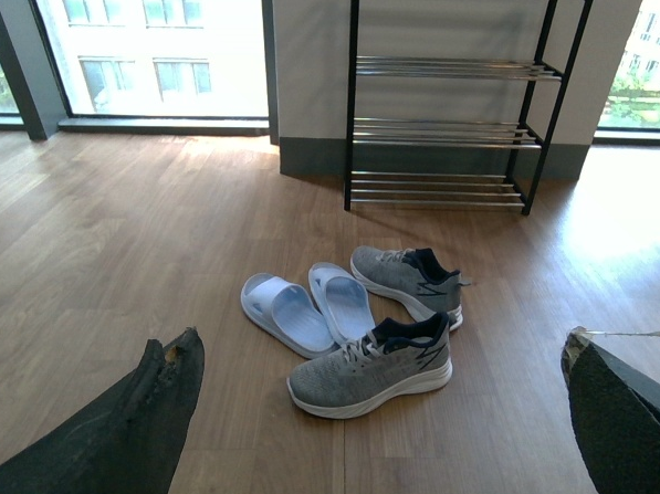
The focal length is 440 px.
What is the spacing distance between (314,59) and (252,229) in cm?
48.2

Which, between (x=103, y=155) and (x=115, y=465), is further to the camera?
(x=103, y=155)

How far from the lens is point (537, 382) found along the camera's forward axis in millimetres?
702

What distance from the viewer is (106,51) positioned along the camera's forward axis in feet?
5.88

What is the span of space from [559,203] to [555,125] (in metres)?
0.21

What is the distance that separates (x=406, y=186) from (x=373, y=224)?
251mm

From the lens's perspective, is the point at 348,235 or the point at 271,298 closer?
the point at 271,298

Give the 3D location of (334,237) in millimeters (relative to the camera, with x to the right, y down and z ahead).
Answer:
(11, -24, 1064)

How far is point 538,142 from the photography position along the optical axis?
123.8 centimetres

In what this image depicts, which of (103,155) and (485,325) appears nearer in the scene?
(485,325)

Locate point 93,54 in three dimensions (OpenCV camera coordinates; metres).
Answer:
(-0.960, -0.781, 1.800)

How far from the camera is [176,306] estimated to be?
85.7 centimetres

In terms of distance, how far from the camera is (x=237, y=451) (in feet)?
2.01

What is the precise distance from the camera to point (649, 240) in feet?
3.39

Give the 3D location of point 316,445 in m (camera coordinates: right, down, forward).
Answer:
(-0.019, 0.282, 0.621)

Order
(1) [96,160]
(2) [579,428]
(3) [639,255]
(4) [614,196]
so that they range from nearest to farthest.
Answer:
1. (2) [579,428]
2. (3) [639,255]
3. (4) [614,196]
4. (1) [96,160]

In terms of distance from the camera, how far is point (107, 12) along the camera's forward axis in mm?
1714

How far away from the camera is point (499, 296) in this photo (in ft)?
2.85

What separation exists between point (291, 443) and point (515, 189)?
976 millimetres

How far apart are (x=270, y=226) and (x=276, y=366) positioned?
459 millimetres

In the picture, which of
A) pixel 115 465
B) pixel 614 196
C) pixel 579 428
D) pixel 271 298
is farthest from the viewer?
pixel 614 196

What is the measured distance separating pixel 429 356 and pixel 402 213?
574 mm

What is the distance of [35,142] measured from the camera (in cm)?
169.4
